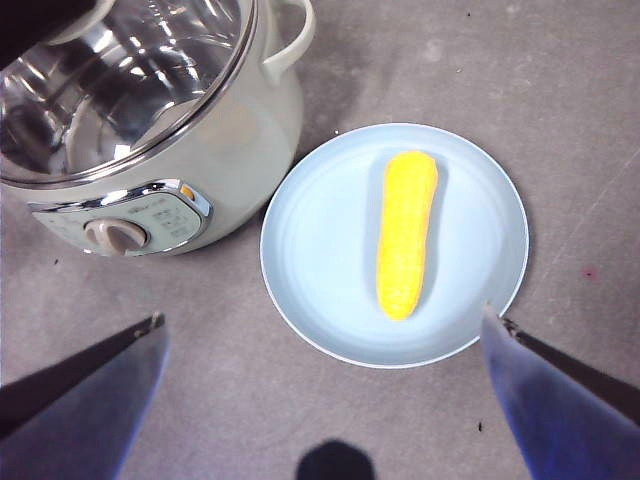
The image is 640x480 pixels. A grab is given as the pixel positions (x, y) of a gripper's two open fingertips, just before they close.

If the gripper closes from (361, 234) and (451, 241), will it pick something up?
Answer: Yes

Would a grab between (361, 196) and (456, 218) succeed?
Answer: Yes

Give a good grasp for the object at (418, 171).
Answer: [[369, 239], [441, 242]]

